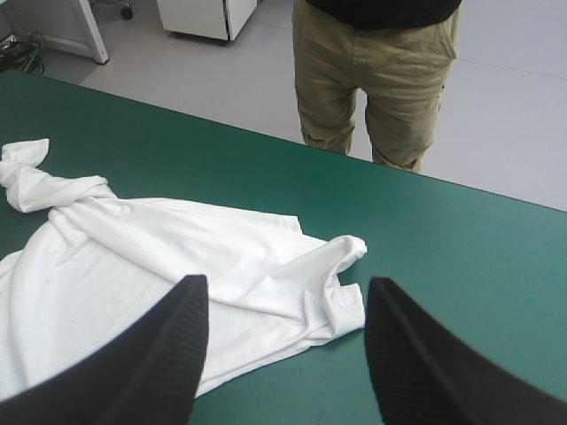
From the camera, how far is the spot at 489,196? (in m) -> Roughly 0.688 m from the viewpoint.
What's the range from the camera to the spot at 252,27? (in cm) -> 256.1 cm or so.
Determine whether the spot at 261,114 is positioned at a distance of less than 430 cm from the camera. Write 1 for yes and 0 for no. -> 1
